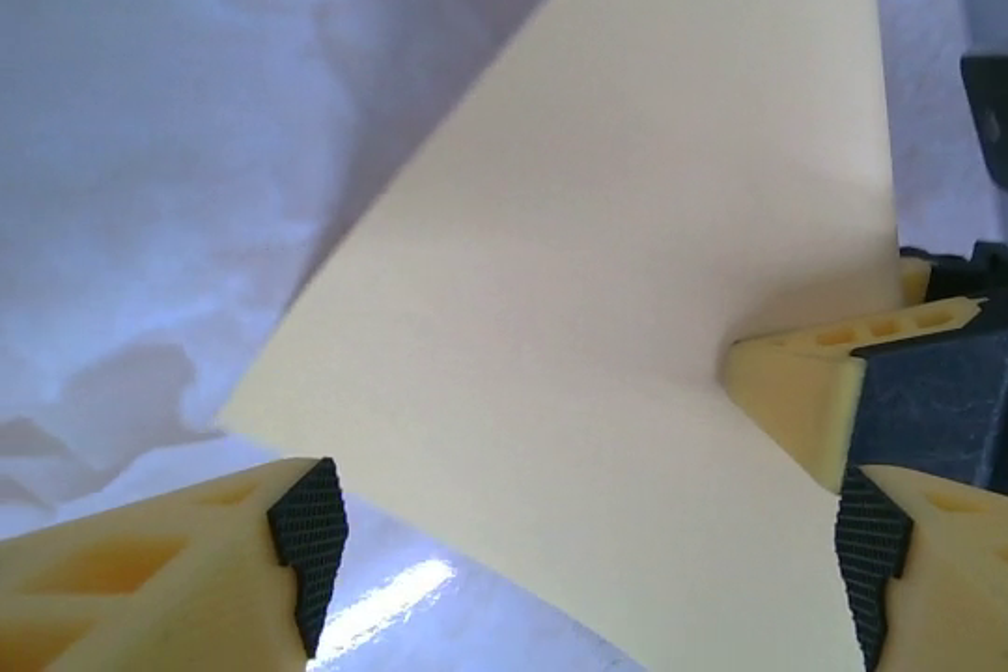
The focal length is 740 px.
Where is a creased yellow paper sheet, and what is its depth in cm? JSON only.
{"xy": [658, 185], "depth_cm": 19.8}
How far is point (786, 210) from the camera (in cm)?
20.0
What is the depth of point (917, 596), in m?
0.078
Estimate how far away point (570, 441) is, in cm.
21.1
